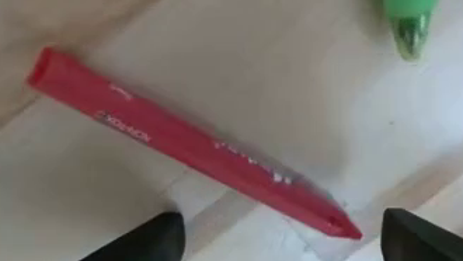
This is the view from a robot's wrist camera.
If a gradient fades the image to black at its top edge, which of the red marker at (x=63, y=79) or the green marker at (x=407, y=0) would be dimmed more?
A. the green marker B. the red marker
A.
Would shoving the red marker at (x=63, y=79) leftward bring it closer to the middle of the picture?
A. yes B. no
B.
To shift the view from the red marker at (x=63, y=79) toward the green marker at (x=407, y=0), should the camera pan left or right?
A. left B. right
B.
